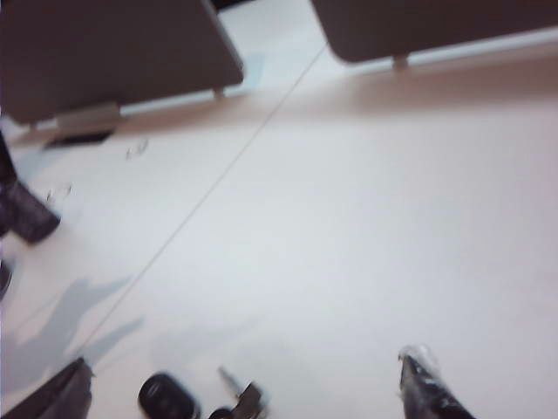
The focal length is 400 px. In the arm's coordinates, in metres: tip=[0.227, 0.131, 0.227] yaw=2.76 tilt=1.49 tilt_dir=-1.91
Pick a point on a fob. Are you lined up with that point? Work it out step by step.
Fob: pixel (167, 397)
Spot straight below the gripper: below the image
Error right in the image ≈ -0.182 m
Error up in the image ≈ 0.118 m
Image right, in the arm's axes = (cos(yaw), sin(yaw)) = (cos(2.76), sin(2.76)) = (-0.928, 0.372)
Image up, in the arm's axes = (-sin(yaw), cos(yaw)) = (-0.372, -0.928)
Move = error right * image right + error up * image up = -0.182 * (-0.928, 0.372) + 0.118 * (-0.372, -0.928) = (0.125, -0.177) m
Goal = tip + move = (0.227, 0.131) + (0.125, -0.177) = (0.352, -0.046) m
Distance to move = sqrt(0.125^2 + (-0.177)^2) = 0.217 m
Lined up (within 0.02 m)? 0.217 >= 0.02, so no
